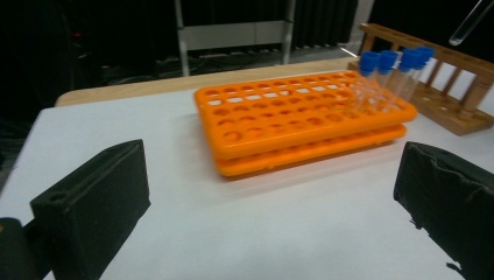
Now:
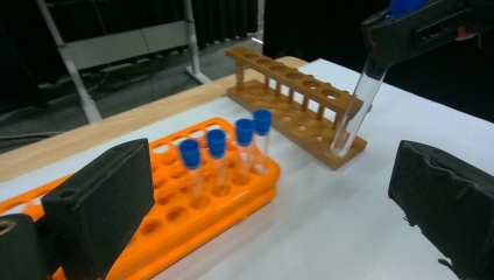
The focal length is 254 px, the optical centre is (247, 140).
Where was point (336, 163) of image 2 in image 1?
[462, 129]
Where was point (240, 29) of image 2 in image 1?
[332, 38]
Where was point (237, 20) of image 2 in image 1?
[330, 28]
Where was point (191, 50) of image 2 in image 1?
[283, 49]
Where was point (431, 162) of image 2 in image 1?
on the gripper
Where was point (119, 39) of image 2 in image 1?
[225, 28]
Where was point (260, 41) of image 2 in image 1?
[349, 52]
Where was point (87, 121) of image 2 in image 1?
hidden
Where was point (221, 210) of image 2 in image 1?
[368, 125]
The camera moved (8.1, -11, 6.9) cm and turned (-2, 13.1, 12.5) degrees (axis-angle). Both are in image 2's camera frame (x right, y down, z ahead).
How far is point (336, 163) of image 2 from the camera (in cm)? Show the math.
Same point in image 1: (462, 129)
Lens distortion: small
Corrected for the turn = (462, 129) rotated by (2, -13.1, -12.5) degrees = (371, 88)
Disparity in y = 88 - 163 = -75 px
Pixels from centre = 88 - 140 = -52 px
Depth = (focal length * move down - pixels from centre * move ahead) / disparity = (254 * (-11) - (-52) * 6.9) / (-75) = (-2794 - (-358.8)) / (-75) = -2435.2 / (-75) = 32.5 cm
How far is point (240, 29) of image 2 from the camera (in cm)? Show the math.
Same point in image 1: (332, 38)
Lens distortion: small
Corrected for the turn = (332, 38) rotated by (2, -13.1, -12.5) degrees = (248, 22)
Disparity in x = 248 - 240 = 8 px, too small to triangulate
Estimated depth: about 252.6 cm
